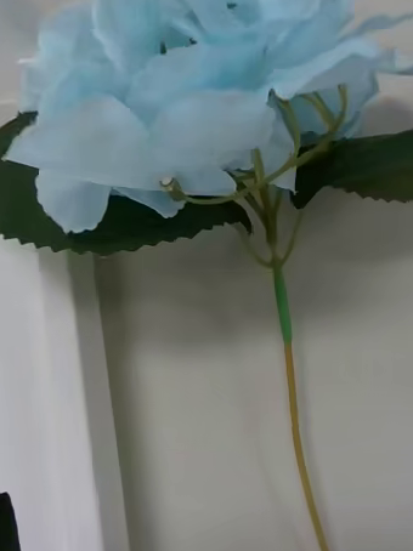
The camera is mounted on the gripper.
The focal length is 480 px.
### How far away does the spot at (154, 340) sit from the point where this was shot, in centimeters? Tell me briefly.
From the viewpoint of this photo, the spot at (154, 340) is 21.8 cm away.

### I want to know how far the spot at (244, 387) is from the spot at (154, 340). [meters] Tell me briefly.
Measured point to point, the spot at (244, 387) and the spot at (154, 340) are 0.046 m apart.

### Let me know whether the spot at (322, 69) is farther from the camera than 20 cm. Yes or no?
No

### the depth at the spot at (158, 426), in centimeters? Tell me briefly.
The estimated depth of the spot at (158, 426) from the camera is 21.4 cm.

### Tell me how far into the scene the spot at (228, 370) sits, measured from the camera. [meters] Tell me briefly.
The spot at (228, 370) appears at a camera distance of 0.215 m.

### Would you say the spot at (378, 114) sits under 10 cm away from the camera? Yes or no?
No

